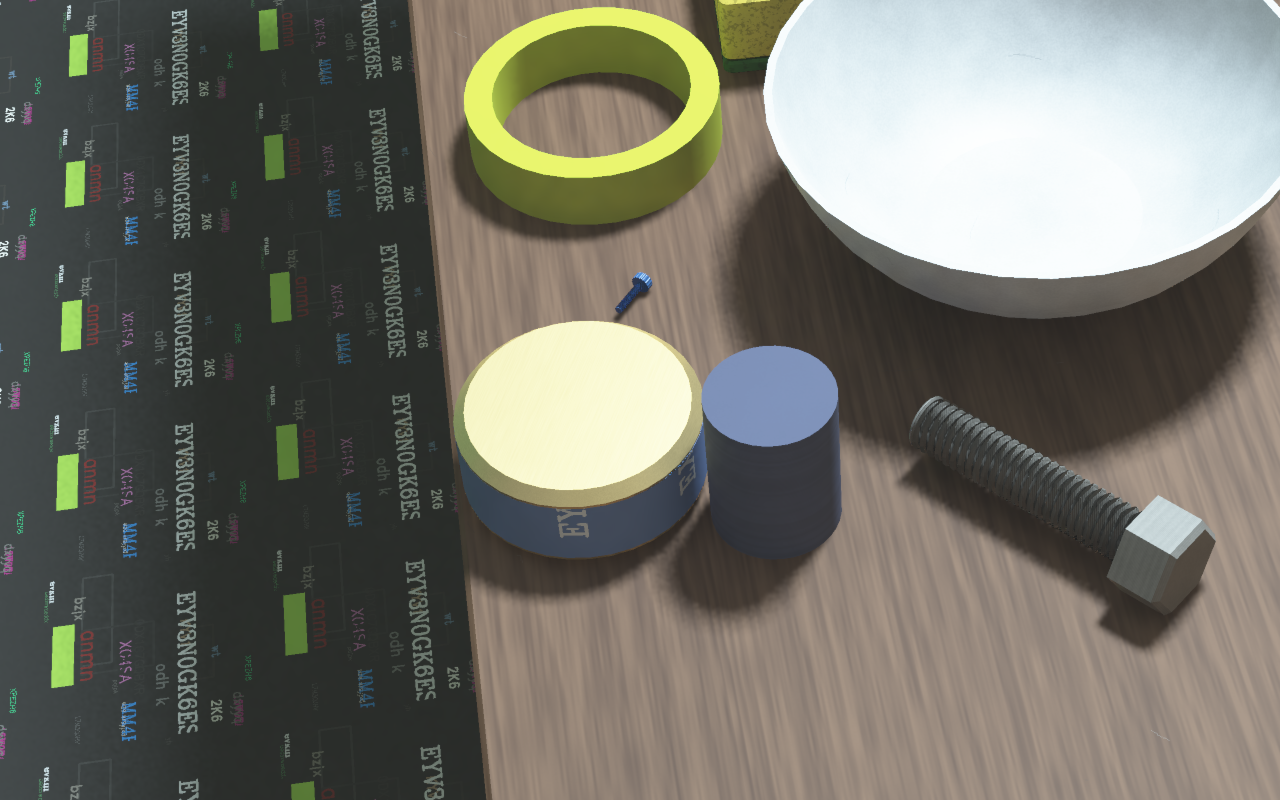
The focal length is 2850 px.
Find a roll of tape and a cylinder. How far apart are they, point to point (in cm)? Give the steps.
Roll of tape: pixel (603, 177), depth ≈ 104.8 cm
Cylinder: pixel (773, 451), depth ≈ 91.0 cm
Gap in the image plane ≈ 11.3 cm
Depth gap = 104.8 − 91.0 = 13.8 cm
Total distance = √(gap in the image plane² + depth gap²) = √(11.3² + 13.8²) = 17.8 cm
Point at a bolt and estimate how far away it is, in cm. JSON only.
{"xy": [639, 285], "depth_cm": 103.5}
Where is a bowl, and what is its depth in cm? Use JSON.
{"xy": [1031, 141], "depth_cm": 107.3}
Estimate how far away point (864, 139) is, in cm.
105.9
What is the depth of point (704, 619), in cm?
93.5
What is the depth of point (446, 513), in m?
1.922
